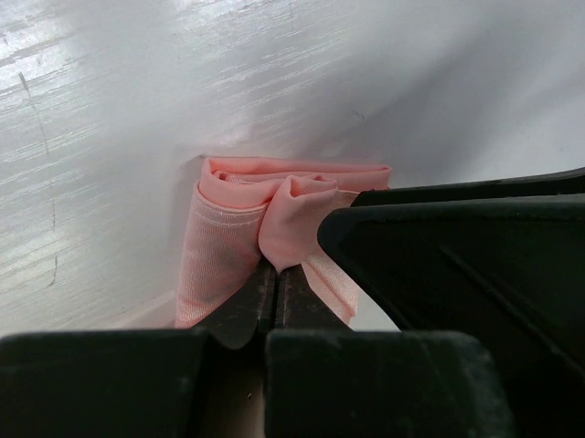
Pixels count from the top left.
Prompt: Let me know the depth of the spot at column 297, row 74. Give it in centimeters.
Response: 12.2 centimeters

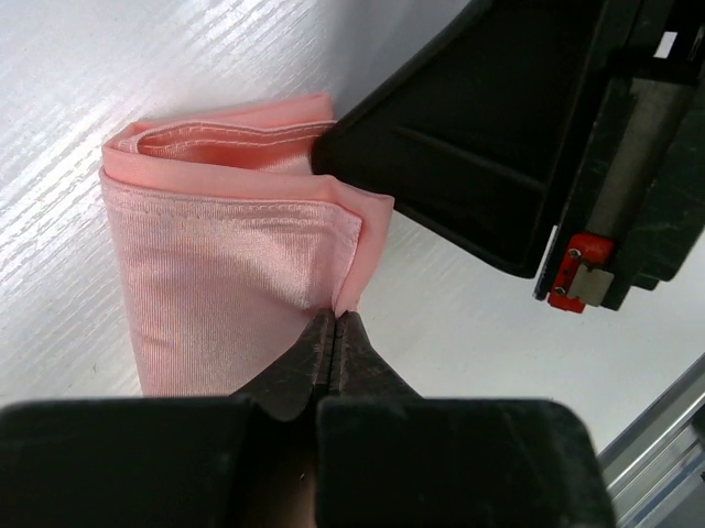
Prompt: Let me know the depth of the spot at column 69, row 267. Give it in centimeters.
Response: 13.5 centimeters

